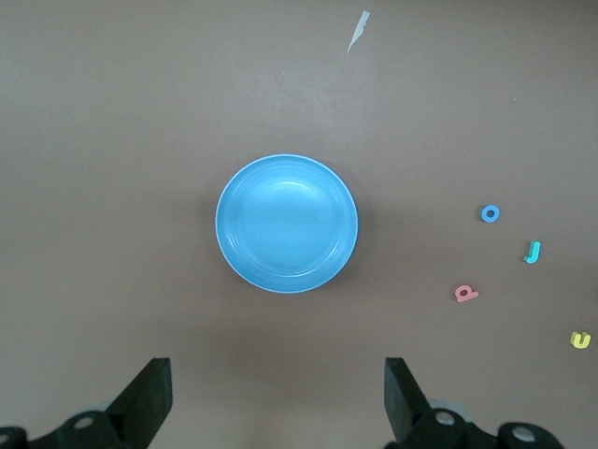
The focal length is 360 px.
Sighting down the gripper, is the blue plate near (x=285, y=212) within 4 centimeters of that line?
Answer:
no
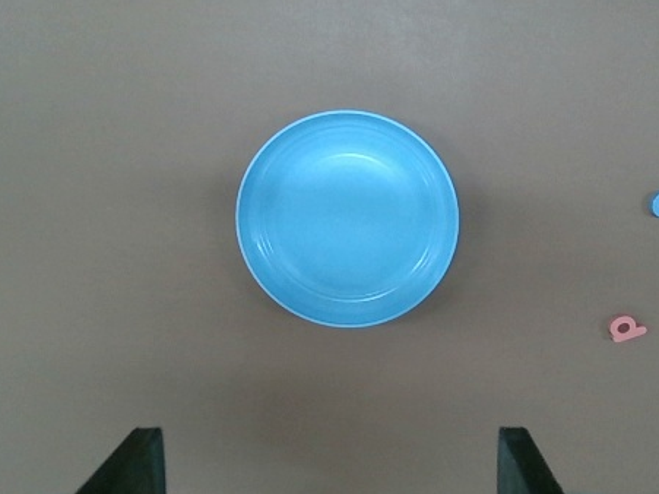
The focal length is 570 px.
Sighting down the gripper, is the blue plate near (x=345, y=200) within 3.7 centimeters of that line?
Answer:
no
